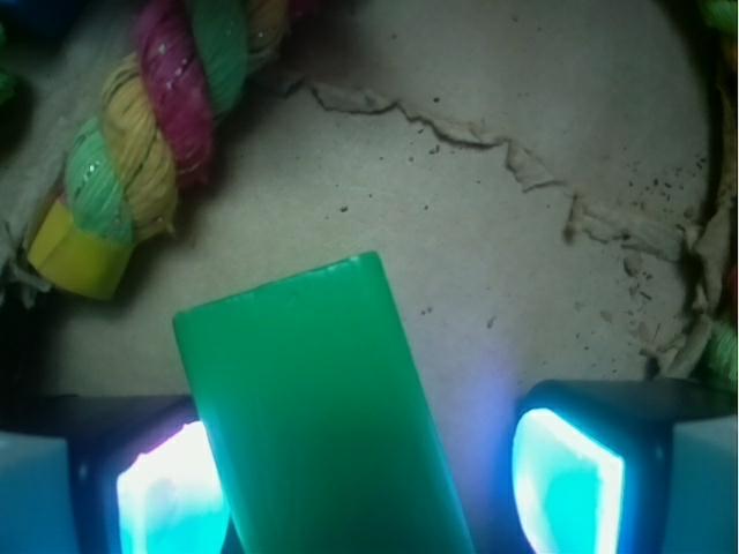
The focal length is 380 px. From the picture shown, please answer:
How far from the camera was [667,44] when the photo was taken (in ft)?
0.215

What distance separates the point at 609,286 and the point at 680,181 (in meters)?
0.024

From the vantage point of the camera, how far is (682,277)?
0.062 meters

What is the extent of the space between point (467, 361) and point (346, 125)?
45 mm

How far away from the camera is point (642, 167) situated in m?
0.064

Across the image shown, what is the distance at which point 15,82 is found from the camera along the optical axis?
65mm

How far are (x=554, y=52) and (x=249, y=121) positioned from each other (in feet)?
0.186

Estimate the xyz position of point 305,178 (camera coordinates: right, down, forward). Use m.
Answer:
(-0.008, -0.018, 0.065)

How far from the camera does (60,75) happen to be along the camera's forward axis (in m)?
0.065

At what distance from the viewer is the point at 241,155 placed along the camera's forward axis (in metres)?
0.066

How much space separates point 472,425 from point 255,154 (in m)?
0.059

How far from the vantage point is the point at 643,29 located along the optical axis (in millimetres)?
66

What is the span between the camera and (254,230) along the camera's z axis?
0.064m

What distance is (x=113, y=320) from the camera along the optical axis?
63 mm

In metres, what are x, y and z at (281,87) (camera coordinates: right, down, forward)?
(-0.013, -0.035, 0.067)

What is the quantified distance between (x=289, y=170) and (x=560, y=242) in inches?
1.88

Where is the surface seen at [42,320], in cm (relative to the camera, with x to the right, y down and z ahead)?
(-5.4, 0.7, 6.3)

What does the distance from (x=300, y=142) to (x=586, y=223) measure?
51 millimetres
